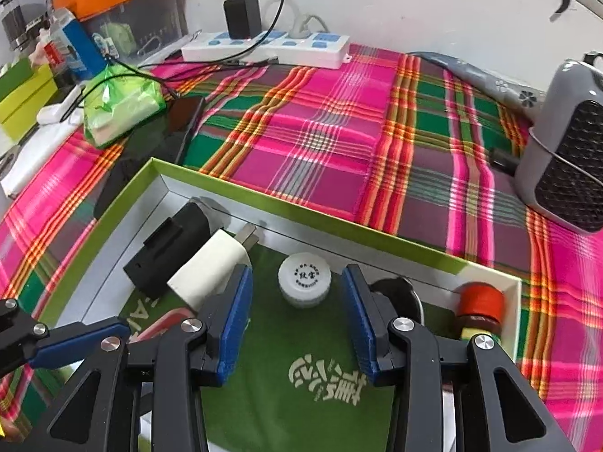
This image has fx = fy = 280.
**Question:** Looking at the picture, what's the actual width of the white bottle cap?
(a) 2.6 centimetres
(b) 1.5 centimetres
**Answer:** (a)

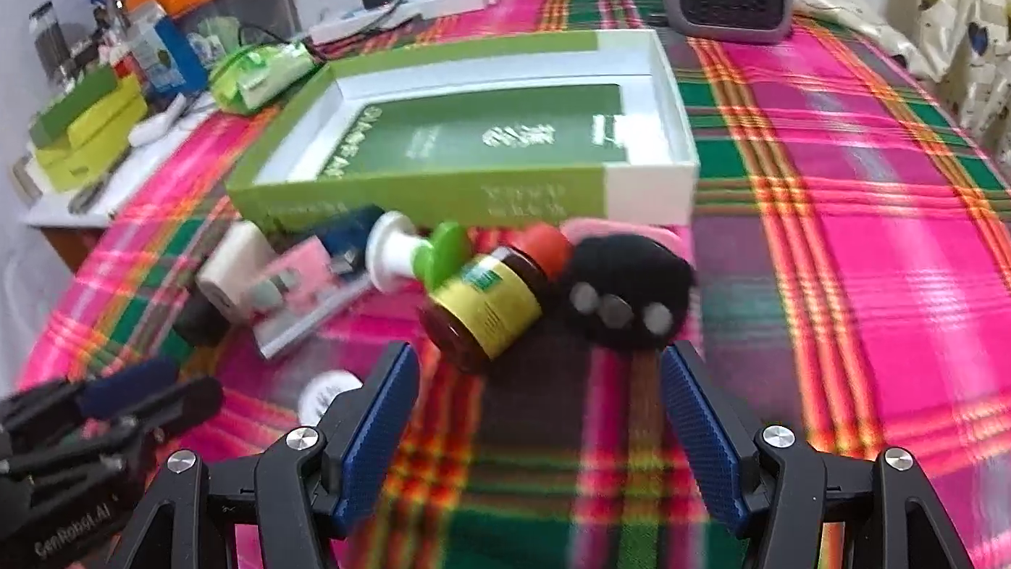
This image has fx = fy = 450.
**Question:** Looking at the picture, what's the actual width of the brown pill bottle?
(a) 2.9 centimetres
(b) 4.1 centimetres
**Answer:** (a)

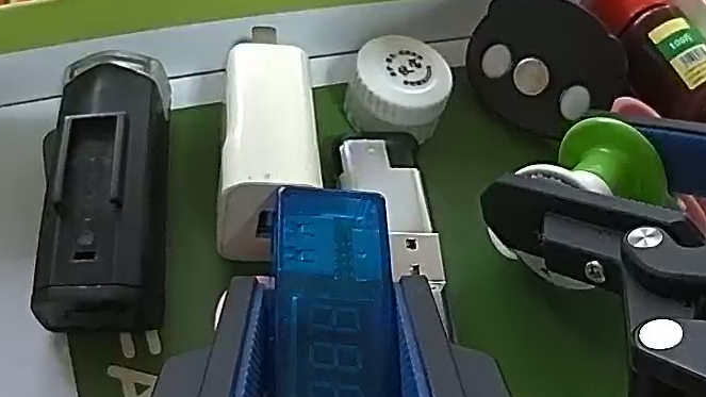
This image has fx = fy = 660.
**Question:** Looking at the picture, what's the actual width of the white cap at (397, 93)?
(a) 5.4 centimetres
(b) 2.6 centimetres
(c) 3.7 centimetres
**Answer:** (b)

